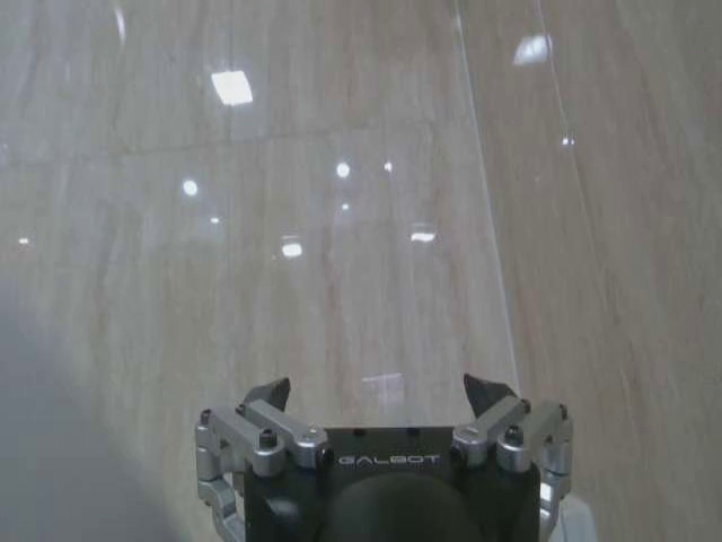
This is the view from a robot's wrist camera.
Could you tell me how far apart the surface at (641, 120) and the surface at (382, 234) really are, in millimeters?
400
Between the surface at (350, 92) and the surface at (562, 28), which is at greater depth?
surface at (350, 92)
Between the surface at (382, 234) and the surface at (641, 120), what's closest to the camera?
surface at (641, 120)
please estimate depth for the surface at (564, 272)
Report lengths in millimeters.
486
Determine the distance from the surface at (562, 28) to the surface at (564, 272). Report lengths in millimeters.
232
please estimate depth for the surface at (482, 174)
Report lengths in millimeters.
690
